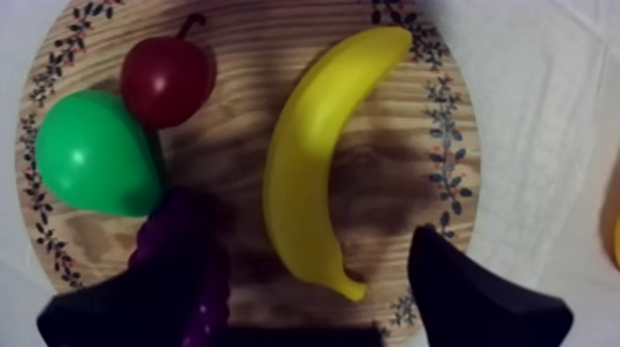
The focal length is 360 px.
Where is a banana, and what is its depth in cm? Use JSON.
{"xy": [309, 166], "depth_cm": 16.1}
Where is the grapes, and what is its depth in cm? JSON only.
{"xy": [213, 288], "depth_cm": 18.3}
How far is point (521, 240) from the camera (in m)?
0.214
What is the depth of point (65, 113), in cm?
13.5
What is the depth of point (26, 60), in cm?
17.6
